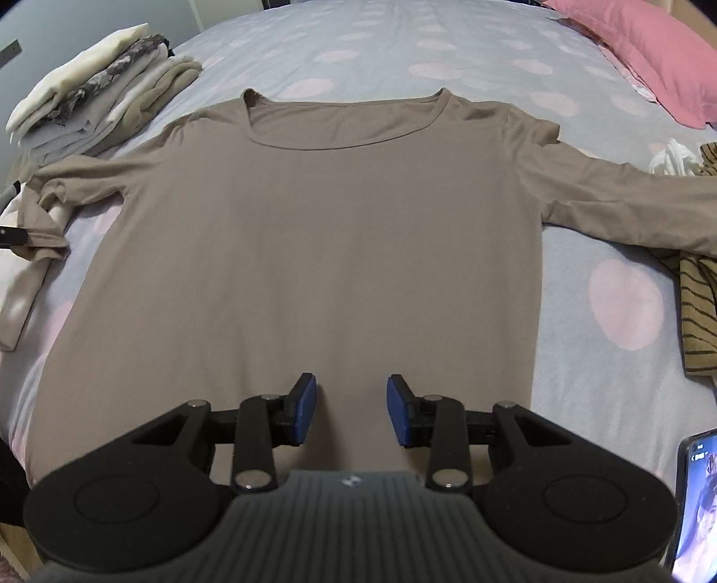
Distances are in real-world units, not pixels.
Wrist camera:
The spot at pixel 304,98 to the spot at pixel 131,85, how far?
About 334 millimetres, straight-line.
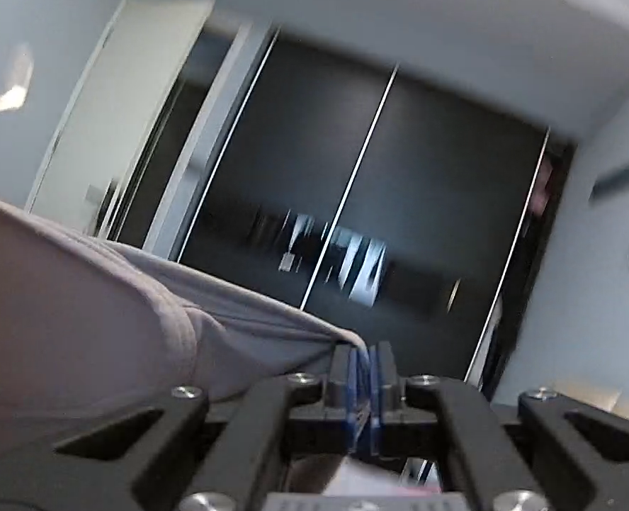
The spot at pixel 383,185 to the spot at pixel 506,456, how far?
About 2574 millimetres, straight-line.
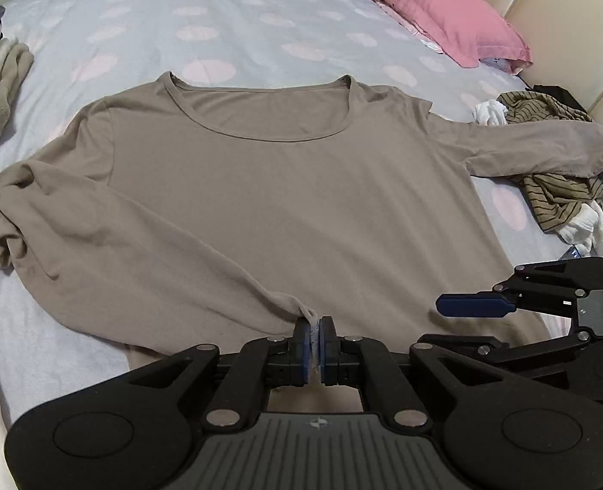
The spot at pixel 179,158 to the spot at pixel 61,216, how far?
About 117 millimetres, straight-line.
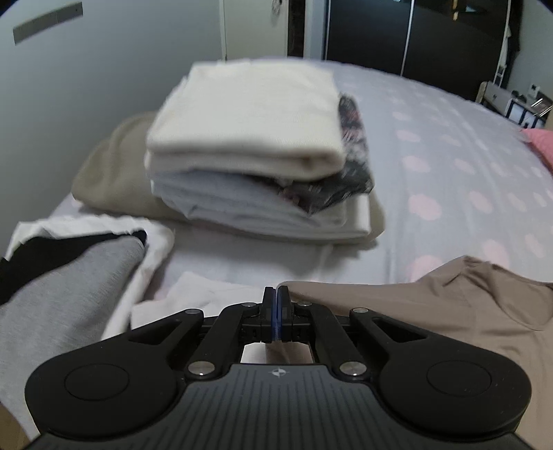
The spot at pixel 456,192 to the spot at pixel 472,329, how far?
About 308 millimetres, straight-line.
